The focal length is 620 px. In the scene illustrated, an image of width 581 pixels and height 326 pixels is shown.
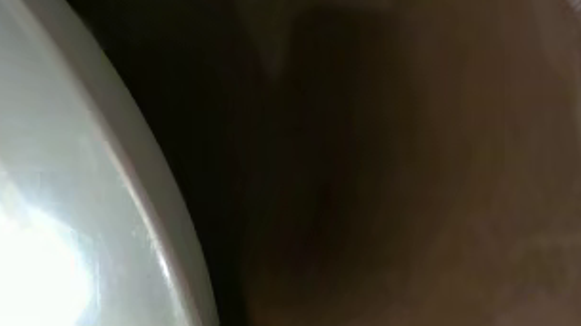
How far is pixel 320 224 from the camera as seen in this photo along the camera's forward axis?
3.60 inches

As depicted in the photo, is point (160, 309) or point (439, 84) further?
point (160, 309)

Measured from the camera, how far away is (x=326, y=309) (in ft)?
0.316

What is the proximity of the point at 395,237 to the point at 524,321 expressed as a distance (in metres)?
0.021

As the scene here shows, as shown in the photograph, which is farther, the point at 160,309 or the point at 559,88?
the point at 160,309

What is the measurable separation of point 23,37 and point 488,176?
67mm

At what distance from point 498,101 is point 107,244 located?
0.062m

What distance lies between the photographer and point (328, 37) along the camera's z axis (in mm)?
79

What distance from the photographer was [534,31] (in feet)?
0.241

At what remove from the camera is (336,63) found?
0.081 metres

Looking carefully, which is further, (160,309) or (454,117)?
(160,309)

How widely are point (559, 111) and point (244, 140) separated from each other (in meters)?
0.040

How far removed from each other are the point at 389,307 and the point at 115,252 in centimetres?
4.4

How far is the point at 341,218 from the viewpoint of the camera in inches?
3.55

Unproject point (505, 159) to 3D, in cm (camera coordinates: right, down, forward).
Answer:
(2.6, -0.1, 8.1)

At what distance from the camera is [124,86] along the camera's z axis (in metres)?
0.089

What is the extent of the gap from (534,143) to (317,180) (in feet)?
0.092

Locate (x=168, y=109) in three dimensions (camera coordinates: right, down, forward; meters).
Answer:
(-0.018, -0.008, 0.090)

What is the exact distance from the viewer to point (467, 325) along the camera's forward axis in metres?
0.092

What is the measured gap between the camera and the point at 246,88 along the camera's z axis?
8.6cm

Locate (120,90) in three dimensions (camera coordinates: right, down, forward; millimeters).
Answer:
(-25, -11, 88)
